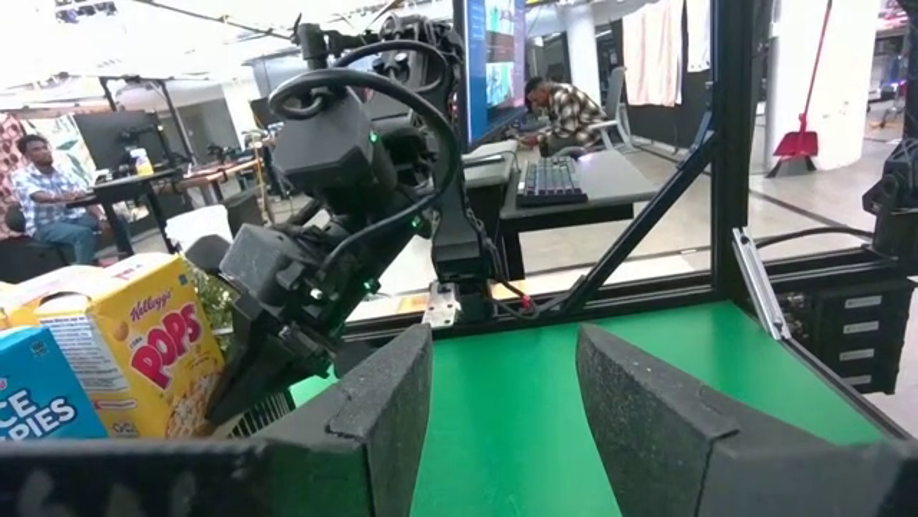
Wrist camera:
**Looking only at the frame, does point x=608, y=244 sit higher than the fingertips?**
Yes.

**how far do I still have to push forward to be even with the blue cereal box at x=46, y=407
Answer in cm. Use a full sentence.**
For the fingertips to be even with the blue cereal box at x=46, y=407, the arm must advance 8.5cm.

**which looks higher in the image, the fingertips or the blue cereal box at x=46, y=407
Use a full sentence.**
In the image, the fingertips appear higher than the blue cereal box at x=46, y=407.

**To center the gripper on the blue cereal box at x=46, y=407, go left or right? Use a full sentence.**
With the gripper as reference, the blue cereal box at x=46, y=407 sits to the left.

